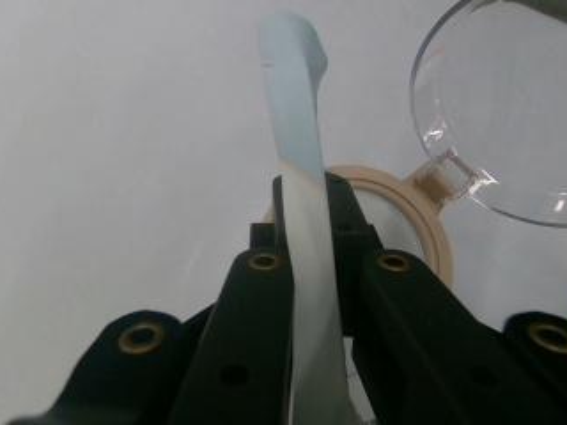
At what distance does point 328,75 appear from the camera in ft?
0.917

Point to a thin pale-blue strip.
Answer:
(296, 133)

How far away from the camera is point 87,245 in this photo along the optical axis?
234mm

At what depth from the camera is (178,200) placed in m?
0.246

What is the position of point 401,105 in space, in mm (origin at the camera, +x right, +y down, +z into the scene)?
(86, -78, 280)

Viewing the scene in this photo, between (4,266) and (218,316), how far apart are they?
8.86 inches

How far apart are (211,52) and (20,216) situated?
0.167m

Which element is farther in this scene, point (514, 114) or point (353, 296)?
point (514, 114)

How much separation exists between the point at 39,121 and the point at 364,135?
0.218 metres

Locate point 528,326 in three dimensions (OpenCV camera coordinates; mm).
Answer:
(40, 19, 62)

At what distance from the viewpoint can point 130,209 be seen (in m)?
0.242

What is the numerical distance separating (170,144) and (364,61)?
15.4 cm

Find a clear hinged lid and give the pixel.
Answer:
(527, 107)

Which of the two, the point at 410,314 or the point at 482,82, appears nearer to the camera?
the point at 410,314

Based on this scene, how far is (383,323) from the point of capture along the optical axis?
0.066 m

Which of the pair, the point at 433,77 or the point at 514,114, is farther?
the point at 514,114

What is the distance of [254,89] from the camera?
27.1 centimetres

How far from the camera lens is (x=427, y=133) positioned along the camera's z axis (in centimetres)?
14.1

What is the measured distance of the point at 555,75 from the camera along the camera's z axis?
298 mm
